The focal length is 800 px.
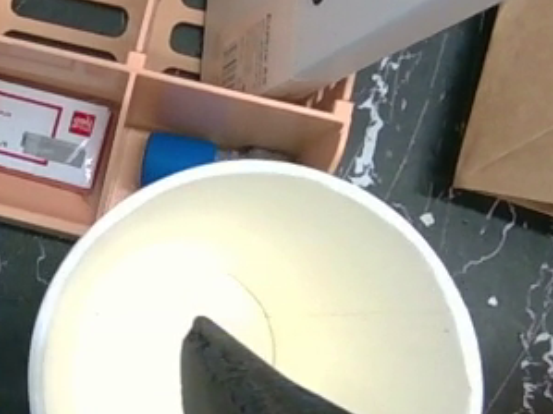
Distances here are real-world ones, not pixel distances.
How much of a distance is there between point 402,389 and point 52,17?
28.2 cm

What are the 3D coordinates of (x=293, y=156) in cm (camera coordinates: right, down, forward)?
(0.6, -2.2, 36.9)

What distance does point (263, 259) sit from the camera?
0.624 feet

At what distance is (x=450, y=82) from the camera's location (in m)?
0.42

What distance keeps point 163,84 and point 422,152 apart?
157 mm

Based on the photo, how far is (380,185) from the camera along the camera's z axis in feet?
1.35

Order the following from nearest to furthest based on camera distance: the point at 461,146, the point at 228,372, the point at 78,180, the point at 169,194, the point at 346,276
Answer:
the point at 228,372
the point at 169,194
the point at 346,276
the point at 78,180
the point at 461,146

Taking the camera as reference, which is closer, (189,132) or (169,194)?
(169,194)

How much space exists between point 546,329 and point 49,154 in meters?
0.25

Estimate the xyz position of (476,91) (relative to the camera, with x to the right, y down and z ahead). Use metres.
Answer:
(0.092, -0.056, 0.427)

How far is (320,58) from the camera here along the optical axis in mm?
286

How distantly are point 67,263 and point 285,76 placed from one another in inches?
6.85

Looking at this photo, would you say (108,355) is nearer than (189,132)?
Yes

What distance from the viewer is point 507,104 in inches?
15.58

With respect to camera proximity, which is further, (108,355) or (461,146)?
(461,146)

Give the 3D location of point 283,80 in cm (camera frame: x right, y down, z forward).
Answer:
(0.1, -4.7, 30.9)

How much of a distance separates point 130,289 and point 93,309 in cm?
1.3

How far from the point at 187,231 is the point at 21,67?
0.17m

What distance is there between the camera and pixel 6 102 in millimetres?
335

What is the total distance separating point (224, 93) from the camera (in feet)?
1.01

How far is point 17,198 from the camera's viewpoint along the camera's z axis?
346mm

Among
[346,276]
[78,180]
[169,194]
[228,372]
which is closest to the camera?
[228,372]

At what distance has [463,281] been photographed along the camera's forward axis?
0.41 meters
